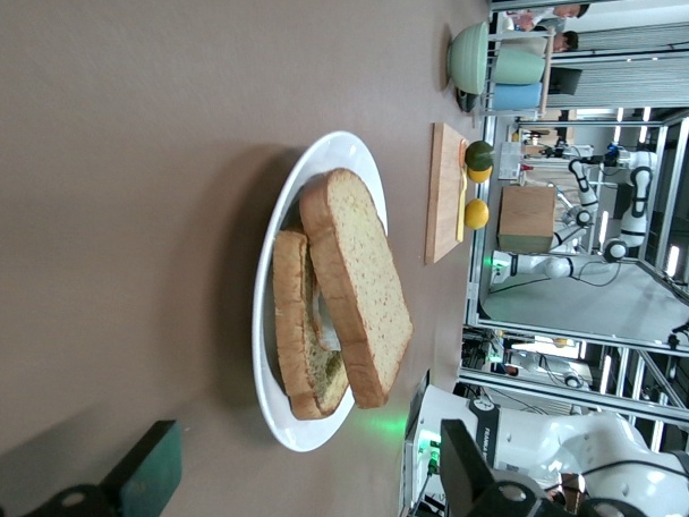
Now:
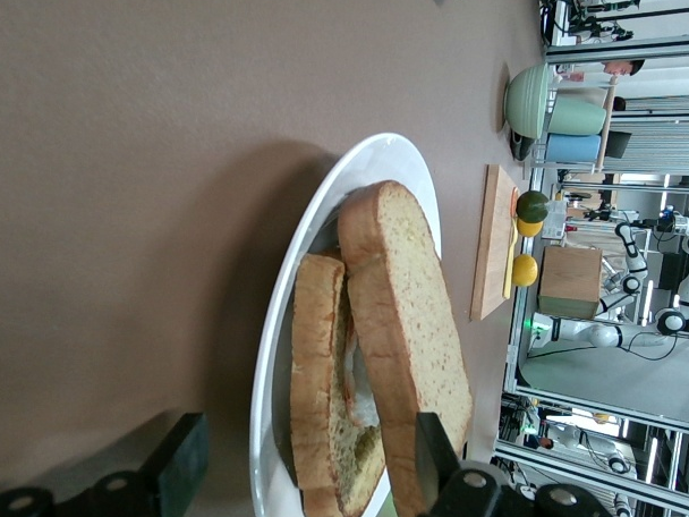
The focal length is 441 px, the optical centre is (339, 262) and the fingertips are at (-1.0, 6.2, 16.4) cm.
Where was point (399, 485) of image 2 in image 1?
[355, 383]
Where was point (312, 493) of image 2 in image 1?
[297, 397]
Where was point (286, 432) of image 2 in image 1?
[275, 357]
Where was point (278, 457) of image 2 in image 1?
[271, 375]
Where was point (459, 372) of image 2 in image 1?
[400, 306]
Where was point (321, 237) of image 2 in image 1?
[288, 217]
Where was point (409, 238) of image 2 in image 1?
[355, 210]
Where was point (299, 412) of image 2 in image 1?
[283, 342]
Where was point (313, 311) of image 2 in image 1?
[287, 271]
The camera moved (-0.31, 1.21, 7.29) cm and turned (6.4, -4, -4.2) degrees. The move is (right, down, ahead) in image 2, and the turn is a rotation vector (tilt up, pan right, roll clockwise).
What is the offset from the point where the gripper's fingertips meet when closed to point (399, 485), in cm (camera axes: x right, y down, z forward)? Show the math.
Match in image 1: (355, 383)
Lens distortion: small
Corrected for the turn = (355, 383) rotated by (-6.4, 4, 4.2) degrees = (376, 441)
Shift in y = 441 - 485 = -44 px
Pixels from centre = 441 - 262 = 179 px
Depth = (focal length * move down - pixels from centre * move ahead) / shift = (441 * 1.21 - 179 * 7.29) / (-44) = (533.61 - 1304.91) / (-44) = -771.3 / (-44) = 17.5 cm
Right of the camera = (x - centre x) * depth / focal length = (399 - 339) * 17.5 / 441 = 2.4 cm
Down from the camera = (y - centre y) * depth / focal length = (485 - 262) * 17.5 / 441 = 8.8 cm
Offset = (right, down, depth) - fingertips = (2.4, 8.8, 17.5) - (-1.0, 6.2, 16.4) = (3.4, 2.6, 1.1) cm
Is that point where the fingertips would close? no
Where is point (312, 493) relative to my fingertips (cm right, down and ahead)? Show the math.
Match in image 1: (297, 397)
Lens distortion: small
Corrected for the turn = (297, 397) rotated by (-6.4, 4, 4.2) degrees = (315, 450)
Shift in y = 450 - 493 = -43 px
Pixels from centre = 450 - 262 = 188 px
Depth = (focal length * move down - pixels from centre * move ahead) / shift = (441 * 1.21 - 188 * 7.29) / (-43) = (533.61 - 1370.52) / (-43) = -836.91 / (-43) = 19.5 cm
Right of the camera = (x - centre x) * depth / focal length = (312 - 339) * 19.5 / 441 = -1.2 cm
Down from the camera = (y - centre y) * depth / focal length = (493 - 262) * 19.5 / 441 = 10.2 cm
Offset = (right, down, depth) - fingertips = (-1.2, 10.2, 19.5) - (-1.0, 6.2, 16.4) = (-0.2, 4.0, 3.1) cm
Is that point where the fingertips would close? no
